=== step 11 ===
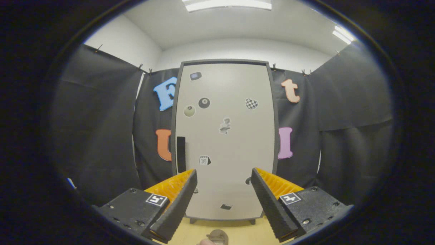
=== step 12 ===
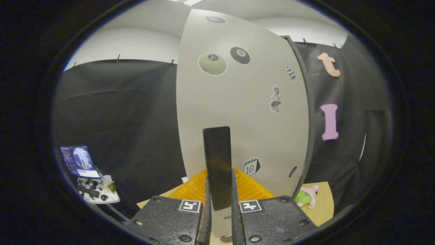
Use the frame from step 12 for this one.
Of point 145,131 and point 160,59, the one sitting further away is point 160,59.
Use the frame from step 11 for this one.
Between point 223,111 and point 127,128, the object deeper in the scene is point 127,128.
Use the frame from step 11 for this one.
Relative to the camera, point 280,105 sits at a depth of 105.3 cm.
